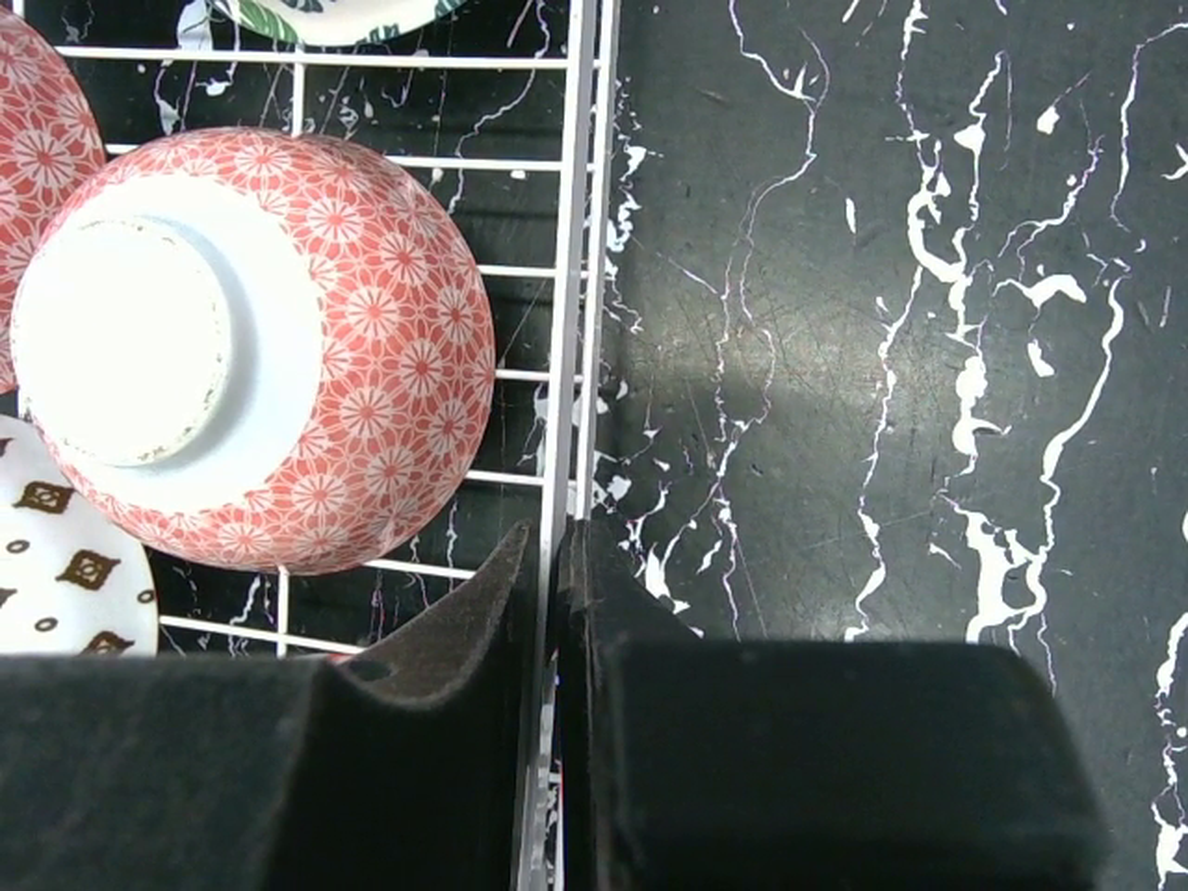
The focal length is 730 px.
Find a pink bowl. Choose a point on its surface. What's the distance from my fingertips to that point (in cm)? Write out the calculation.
Where the fingertips would meet: at (555, 534), depth ≈ 14.9 cm
Pink bowl: at (290, 427), depth ≈ 14.6 cm
Forward = object depth − fingertip depth = 14.6 − 14.9 = -0.3 cm
Right of the fingertips ≈ -5.3 cm
Down from the fingertips ≈ -2.2 cm
Total distance = √(forward² + right² + down²) = √((-0.3)² + (-5.3)² + (-2.2)²) = 5.7 cm
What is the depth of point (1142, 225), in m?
0.20
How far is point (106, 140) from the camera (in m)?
0.25
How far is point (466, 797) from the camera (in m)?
0.06
